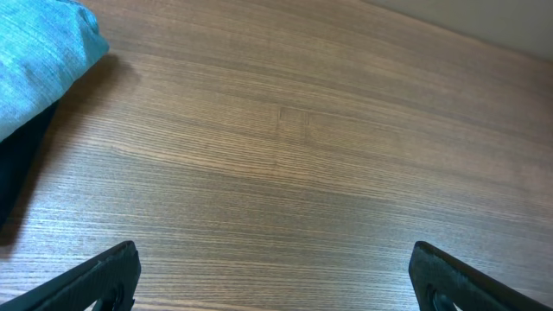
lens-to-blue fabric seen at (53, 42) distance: 232 millimetres
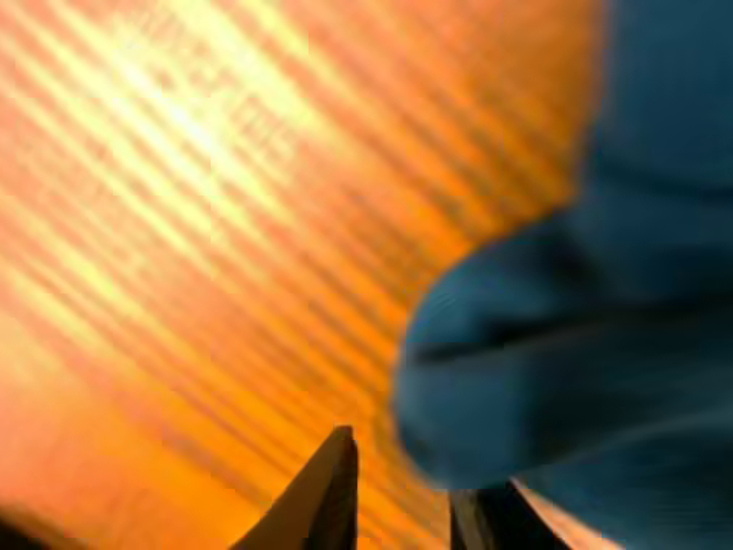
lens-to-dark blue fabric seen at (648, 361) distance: 78 millimetres
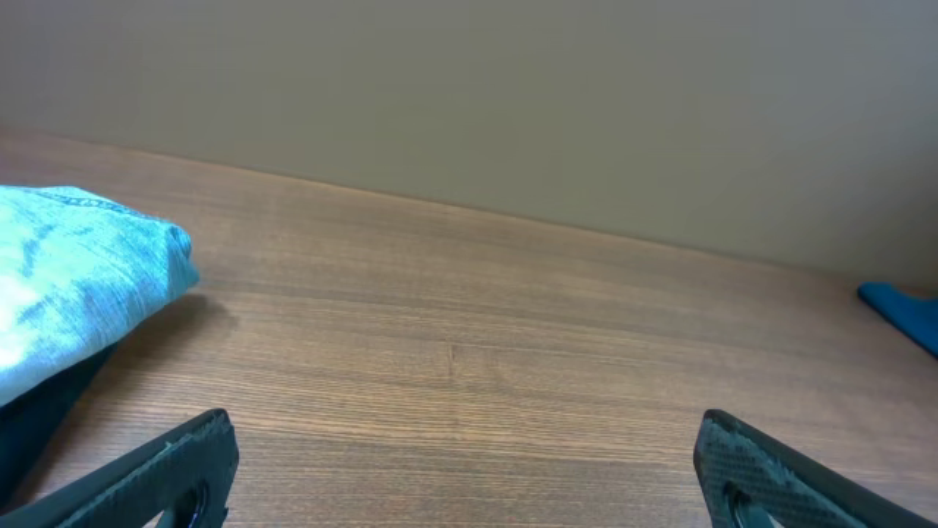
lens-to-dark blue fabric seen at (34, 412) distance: 232 millimetres
